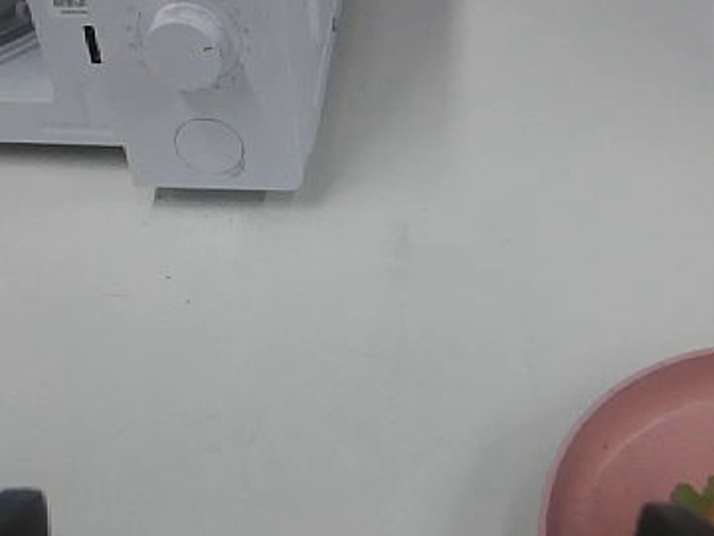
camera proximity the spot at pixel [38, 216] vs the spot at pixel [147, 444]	spot at pixel [147, 444]
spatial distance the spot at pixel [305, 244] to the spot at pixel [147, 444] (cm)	13.7
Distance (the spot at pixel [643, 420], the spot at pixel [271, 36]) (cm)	23.6
